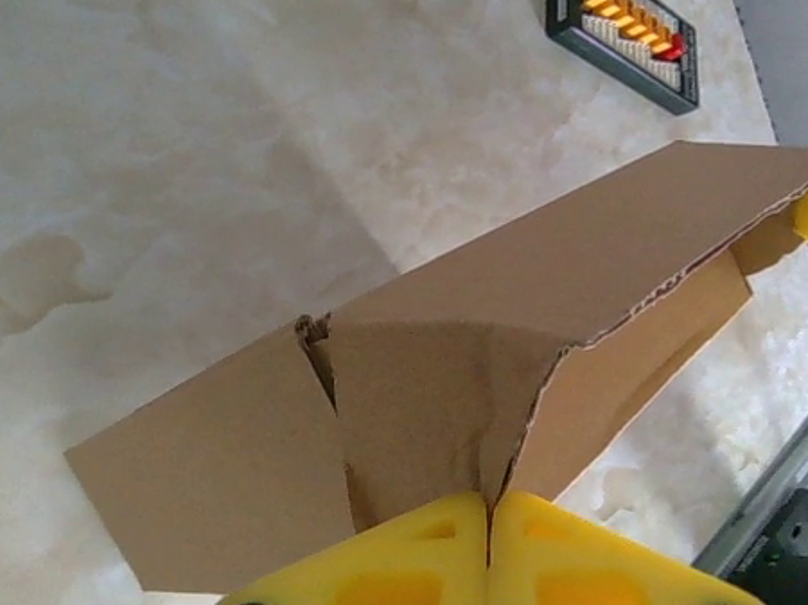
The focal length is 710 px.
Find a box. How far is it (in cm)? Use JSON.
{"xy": [483, 374], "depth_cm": 10.0}
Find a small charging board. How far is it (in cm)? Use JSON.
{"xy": [604, 17], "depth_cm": 44.4}
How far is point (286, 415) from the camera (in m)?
0.136
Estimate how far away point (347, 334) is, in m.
0.117
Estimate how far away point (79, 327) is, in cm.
23.1
